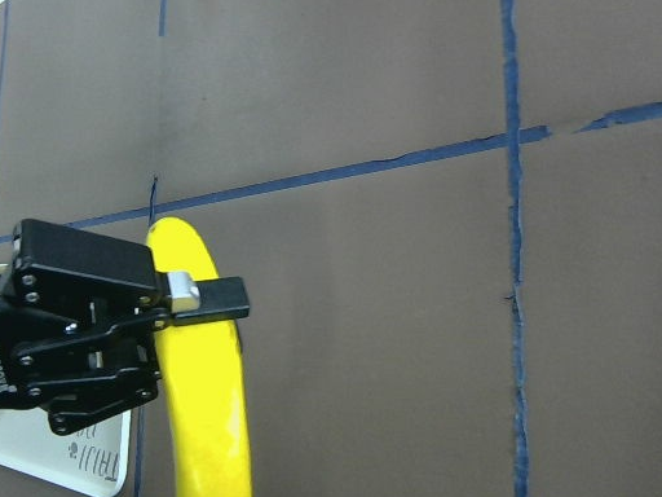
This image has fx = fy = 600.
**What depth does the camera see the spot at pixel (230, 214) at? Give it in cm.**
58.6 centimetres or so.

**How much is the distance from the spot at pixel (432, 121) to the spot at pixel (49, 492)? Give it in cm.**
I'd say 61.8 centimetres.

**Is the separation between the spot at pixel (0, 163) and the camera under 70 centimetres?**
No

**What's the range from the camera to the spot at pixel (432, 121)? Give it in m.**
Approximately 0.469 metres.

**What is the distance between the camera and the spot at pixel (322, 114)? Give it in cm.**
Roughly 53.4 centimetres from the viewpoint.

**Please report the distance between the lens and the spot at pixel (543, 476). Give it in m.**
Estimated at 0.386 metres.

